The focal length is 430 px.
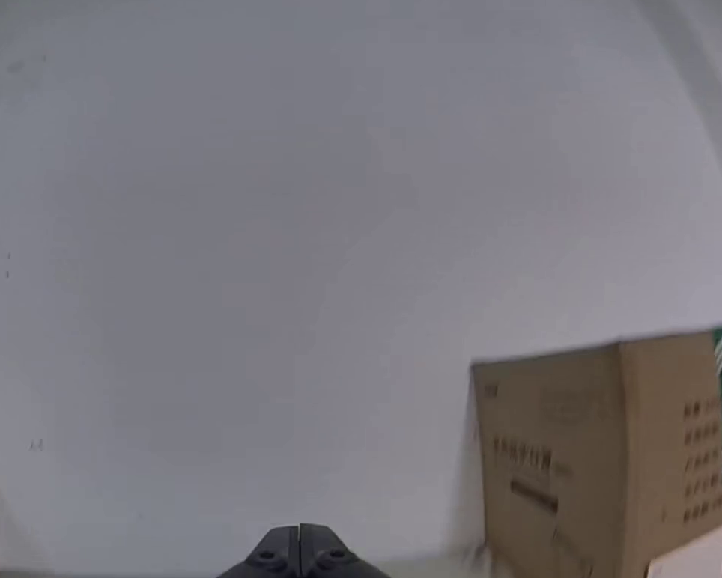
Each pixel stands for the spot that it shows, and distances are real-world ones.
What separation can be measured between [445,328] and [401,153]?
1.727ft

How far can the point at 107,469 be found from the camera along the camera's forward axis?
36.61 inches

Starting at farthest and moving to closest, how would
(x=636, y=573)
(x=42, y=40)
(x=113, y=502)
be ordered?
(x=42, y=40), (x=113, y=502), (x=636, y=573)

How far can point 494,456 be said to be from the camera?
979mm

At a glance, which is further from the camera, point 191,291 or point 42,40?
point 42,40

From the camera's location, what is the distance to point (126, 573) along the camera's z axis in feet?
2.817

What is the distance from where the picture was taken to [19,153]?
1.115 metres

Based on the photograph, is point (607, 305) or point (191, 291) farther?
point (607, 305)

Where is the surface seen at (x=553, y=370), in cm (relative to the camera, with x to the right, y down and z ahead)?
(35.3, 13.5, 71.9)

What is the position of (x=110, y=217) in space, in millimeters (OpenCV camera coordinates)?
(-723, -234, 1098)

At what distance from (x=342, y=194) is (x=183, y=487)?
91.3 centimetres

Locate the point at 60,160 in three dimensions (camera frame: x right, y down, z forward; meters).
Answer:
(-0.952, -0.463, 1.123)

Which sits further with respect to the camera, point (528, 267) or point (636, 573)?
point (528, 267)

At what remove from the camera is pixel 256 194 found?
116.3 cm

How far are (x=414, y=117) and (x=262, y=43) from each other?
1.877 ft

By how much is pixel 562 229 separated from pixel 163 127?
1.266 metres

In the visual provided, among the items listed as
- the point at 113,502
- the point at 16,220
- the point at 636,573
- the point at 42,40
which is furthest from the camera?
the point at 42,40

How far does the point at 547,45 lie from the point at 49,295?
194.9 cm

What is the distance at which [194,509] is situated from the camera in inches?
36.96

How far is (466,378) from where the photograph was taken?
3.657 feet

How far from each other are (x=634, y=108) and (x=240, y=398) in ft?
5.872

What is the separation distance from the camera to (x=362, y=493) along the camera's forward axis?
1.010 m

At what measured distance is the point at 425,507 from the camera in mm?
1021
